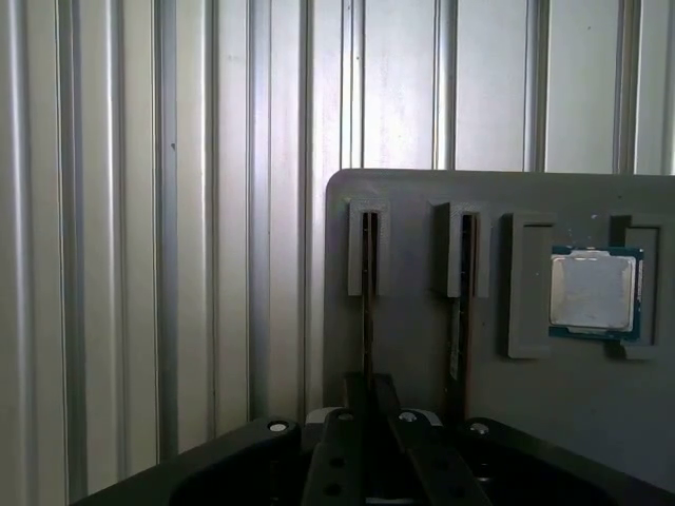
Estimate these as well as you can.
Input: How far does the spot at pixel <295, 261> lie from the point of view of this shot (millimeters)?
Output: I'd estimate 177 millimeters.
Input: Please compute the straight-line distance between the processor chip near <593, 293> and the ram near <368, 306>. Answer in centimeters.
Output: About 8.8 centimeters apart.
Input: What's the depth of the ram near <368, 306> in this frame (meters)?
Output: It's roughly 0.168 meters from the lens.
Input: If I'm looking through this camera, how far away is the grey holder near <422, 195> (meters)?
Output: Somewhere near 0.167 meters.
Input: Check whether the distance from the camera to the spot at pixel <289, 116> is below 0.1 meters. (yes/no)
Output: No.
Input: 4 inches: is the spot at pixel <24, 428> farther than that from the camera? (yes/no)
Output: Yes.
